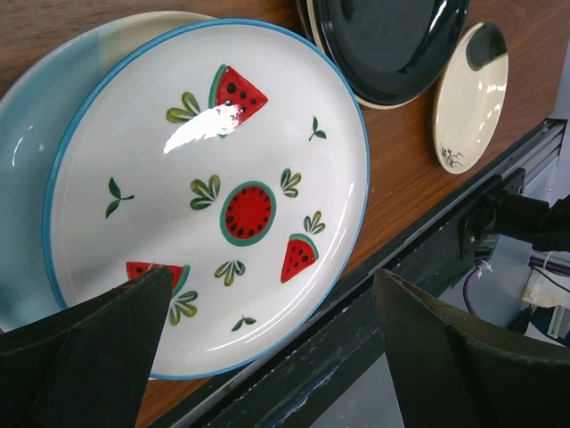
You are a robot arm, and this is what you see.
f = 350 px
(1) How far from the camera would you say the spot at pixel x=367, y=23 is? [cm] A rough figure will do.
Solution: 23 cm or so.
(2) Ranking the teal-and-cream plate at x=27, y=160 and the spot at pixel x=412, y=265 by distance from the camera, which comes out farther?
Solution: My answer is the spot at pixel x=412, y=265.
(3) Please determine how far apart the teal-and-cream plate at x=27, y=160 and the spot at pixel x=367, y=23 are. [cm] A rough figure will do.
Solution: Just about 21 cm.
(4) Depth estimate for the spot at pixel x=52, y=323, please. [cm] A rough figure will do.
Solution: The camera is 8 cm from the spot at pixel x=52, y=323.
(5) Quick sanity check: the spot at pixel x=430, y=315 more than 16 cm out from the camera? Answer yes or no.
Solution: no
